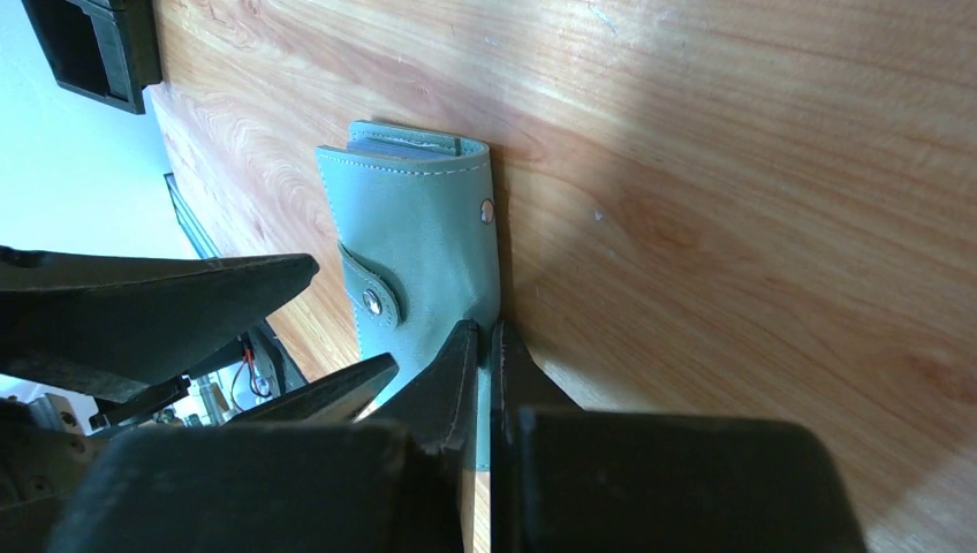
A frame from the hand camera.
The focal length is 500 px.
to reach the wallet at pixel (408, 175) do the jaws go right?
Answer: No
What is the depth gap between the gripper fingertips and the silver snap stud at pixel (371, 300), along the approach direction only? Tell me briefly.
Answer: 1.6 centimeters forward.
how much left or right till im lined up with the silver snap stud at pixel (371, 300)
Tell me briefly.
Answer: From here, 3.1 centimeters left.
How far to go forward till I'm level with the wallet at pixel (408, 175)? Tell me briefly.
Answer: Looks like 1.9 centimeters.
